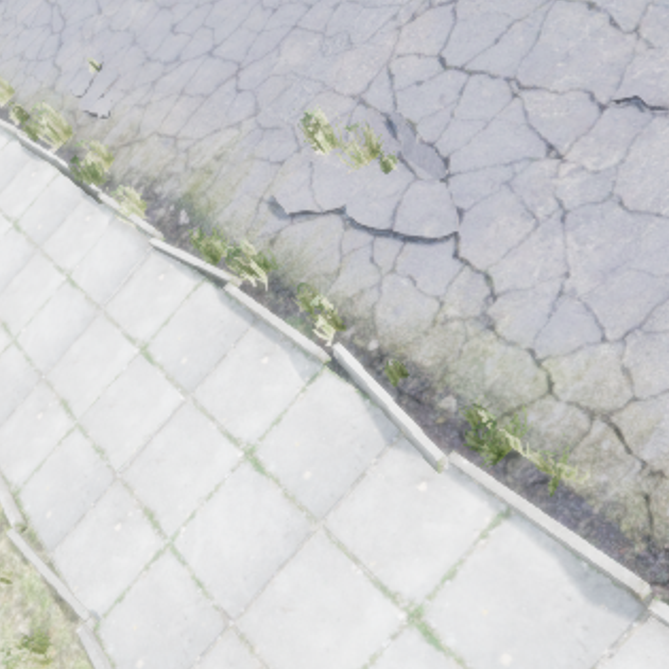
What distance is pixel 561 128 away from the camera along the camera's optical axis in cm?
605

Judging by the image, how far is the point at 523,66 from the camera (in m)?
6.64

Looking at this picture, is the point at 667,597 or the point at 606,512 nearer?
the point at 667,597

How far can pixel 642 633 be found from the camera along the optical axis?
12.2ft

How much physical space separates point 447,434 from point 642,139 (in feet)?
8.92

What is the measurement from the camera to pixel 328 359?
575cm

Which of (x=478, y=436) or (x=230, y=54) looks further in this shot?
(x=230, y=54)

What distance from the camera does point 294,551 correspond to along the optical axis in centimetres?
492

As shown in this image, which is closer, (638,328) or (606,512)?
(606,512)

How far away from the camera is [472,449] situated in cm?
470

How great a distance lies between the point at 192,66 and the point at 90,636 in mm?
7303

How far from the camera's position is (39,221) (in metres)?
9.25

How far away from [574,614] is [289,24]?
7518 mm

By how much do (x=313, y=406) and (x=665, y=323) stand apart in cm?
258

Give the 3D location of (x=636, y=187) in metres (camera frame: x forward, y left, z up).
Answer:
(5.41, -2.18, 1.01)

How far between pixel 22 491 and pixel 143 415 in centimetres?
160

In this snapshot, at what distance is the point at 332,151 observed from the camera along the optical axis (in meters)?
7.23

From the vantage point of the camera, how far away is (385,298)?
5.88 meters

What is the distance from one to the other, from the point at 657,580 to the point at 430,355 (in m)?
2.24

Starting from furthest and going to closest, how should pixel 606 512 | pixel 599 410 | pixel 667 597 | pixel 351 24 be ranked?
pixel 351 24, pixel 599 410, pixel 606 512, pixel 667 597

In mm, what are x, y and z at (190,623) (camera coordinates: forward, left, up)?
(4944, 1131, -2265)

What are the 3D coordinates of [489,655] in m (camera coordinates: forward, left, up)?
(3.98, -0.94, -1.97)

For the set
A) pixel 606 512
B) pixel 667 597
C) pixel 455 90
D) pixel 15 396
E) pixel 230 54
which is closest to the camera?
pixel 667 597
